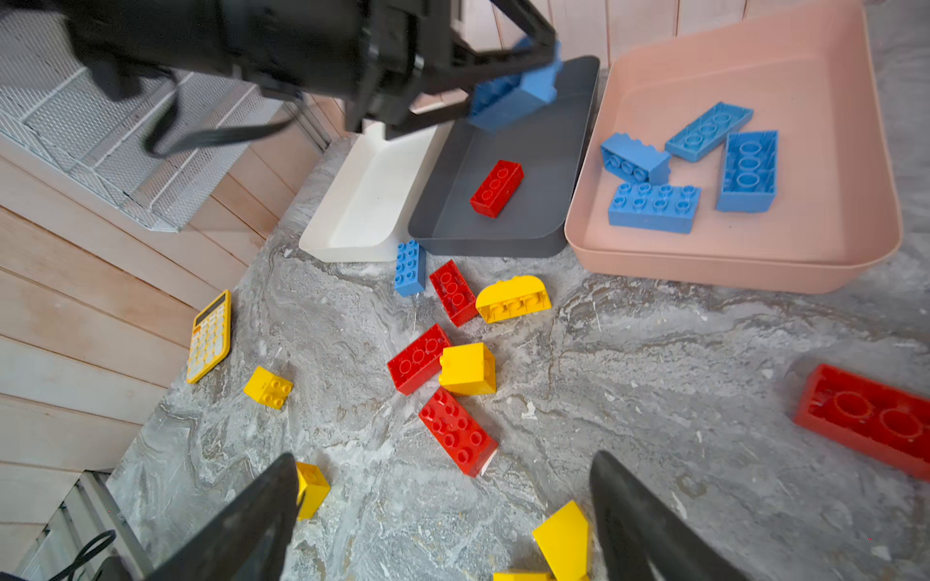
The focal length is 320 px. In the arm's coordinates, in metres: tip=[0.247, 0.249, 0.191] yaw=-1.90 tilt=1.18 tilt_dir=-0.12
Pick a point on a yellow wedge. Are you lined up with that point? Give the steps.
Yellow wedge: pixel (564, 538)
Going straight down, the gripper lands at: (550, 511)
Offset right in the picture: about 0.005 m
Offset up in the picture: about -0.013 m
Picture right, in the arm's axes = (cos(yaw), sin(yaw)) = (cos(-1.90), sin(-1.90)) = (-0.323, -0.946)
Picture up, in the arm's axes = (-sin(yaw), cos(yaw)) = (0.946, -0.323)
Move = offset right * picture right + offset up * picture up = 0.005 * (-0.323, -0.946) + (-0.013) * (0.946, -0.323) = (-0.014, -0.001) m
New position = tip + move = (0.247, 0.249) + (-0.014, -0.001) = (0.233, 0.248) m
Length of the move = sqrt((-0.014)^2 + (-0.001)^2) = 0.014 m
Lined up (within 0.02 m)? 0.014 < 0.02, so yes
